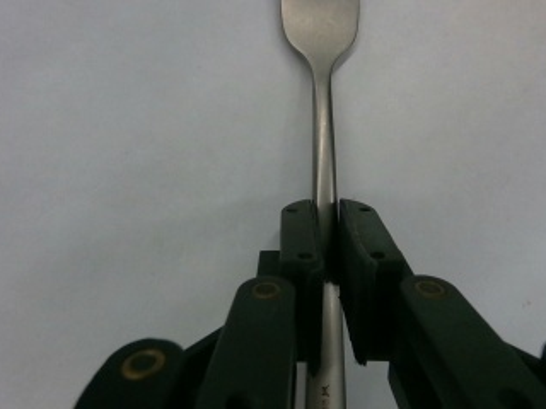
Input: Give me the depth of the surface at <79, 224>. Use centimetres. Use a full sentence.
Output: In camera coordinates, the surface at <79, 224> has a depth of 11.2 cm.
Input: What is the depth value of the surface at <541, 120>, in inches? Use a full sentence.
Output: Relative to the camera, the surface at <541, 120> sits at a depth of 4.7 in.
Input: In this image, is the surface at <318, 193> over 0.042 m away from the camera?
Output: yes
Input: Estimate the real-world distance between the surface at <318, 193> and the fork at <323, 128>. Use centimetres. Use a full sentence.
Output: The surface at <318, 193> and the fork at <323, 128> sit about 2.2 cm from each other.
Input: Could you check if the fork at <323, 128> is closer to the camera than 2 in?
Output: no
